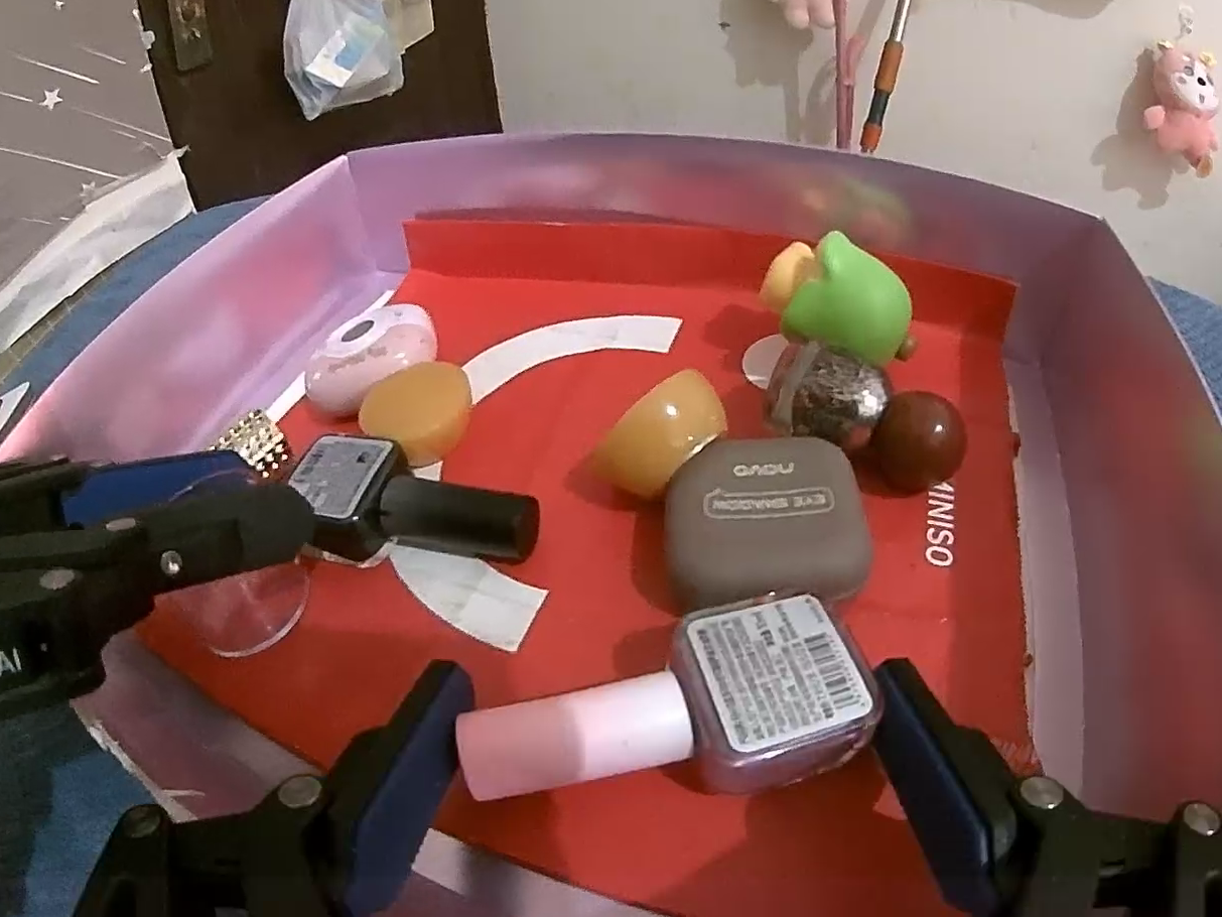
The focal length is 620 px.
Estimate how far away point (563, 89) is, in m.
1.127
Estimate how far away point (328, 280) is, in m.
0.247
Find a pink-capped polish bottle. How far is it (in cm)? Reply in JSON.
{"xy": [769, 693], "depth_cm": 10.4}
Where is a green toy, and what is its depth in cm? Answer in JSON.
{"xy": [847, 302], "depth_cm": 16.6}
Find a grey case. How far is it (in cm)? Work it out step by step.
Location: (758, 516)
Edges: (665, 528), (864, 514)
Span in the image = sqrt((864 - 665)^2 + (528 - 514)^2) = 199 px
True span: about 4.6 cm
Depth = focal length * true span / span in the image = 620 * 4.6 / 199 = 14.3 cm
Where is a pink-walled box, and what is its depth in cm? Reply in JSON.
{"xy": [1167, 675], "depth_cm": 8.9}
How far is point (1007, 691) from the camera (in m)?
0.123
